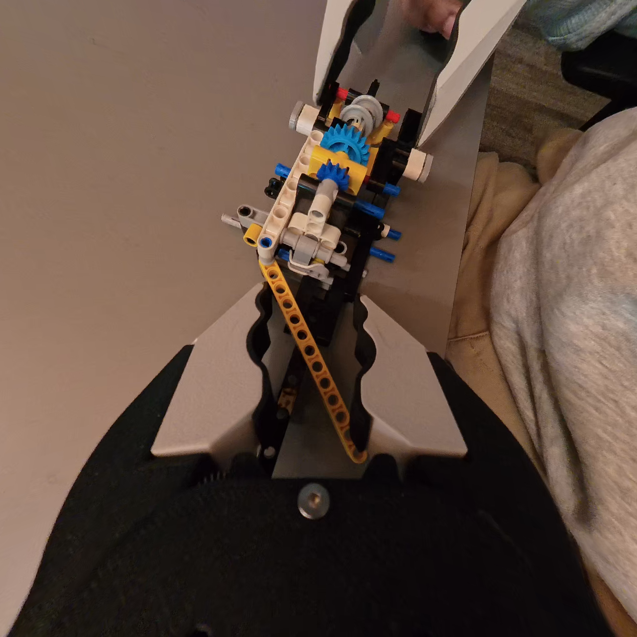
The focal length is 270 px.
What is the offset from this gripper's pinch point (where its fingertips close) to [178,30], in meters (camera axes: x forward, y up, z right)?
(0.030, 0.183, -0.096)

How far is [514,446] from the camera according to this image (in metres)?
0.064

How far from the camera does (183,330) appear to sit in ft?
0.463

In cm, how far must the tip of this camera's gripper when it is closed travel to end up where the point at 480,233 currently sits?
12.9

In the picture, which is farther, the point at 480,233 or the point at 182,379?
the point at 480,233

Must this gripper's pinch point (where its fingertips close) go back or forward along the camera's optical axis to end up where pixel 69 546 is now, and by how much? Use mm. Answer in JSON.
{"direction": "back", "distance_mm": 105}

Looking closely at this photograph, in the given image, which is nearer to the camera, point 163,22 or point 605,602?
point 605,602

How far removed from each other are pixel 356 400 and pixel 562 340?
11.1 cm

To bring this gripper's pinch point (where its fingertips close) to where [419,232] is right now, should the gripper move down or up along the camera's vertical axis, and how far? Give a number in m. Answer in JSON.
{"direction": "up", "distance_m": 0.041}

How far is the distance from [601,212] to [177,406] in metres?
0.189

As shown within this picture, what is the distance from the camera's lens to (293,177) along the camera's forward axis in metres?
0.121

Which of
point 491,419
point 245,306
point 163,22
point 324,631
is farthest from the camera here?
point 163,22

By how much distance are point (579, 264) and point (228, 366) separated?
0.506ft

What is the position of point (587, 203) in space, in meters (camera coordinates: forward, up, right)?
(0.129, 0.056, 0.129)

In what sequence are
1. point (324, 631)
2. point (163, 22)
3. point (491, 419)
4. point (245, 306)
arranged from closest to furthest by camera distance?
point (324, 631)
point (491, 419)
point (245, 306)
point (163, 22)

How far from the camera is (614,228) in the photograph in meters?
0.116

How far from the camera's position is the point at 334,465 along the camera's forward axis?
0.446ft

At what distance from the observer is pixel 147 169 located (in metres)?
0.158

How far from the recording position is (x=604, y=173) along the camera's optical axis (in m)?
0.131

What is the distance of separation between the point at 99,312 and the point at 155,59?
171mm

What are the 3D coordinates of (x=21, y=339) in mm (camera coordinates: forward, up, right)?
(130, -10, -145)

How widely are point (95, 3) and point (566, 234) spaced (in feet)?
1.057

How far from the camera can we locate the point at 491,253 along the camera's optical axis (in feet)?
0.621

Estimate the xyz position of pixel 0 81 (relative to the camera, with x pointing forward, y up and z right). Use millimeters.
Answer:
(158, 140, -187)

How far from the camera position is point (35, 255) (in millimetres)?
139

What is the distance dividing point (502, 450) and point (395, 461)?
1.03 inches
